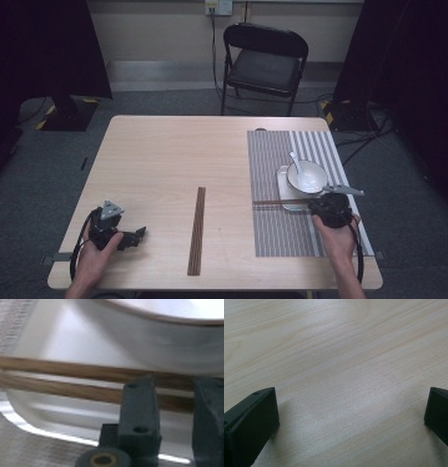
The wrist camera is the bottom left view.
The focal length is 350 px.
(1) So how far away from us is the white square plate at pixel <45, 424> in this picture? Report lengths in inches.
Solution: 6.1 in
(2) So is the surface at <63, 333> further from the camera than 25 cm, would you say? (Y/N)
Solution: N
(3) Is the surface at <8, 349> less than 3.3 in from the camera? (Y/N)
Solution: N
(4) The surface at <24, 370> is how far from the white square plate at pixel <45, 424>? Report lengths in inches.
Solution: 1.0 in
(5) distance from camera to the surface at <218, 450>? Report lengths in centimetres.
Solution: 7.6 cm
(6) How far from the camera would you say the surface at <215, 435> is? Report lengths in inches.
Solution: 3.1 in
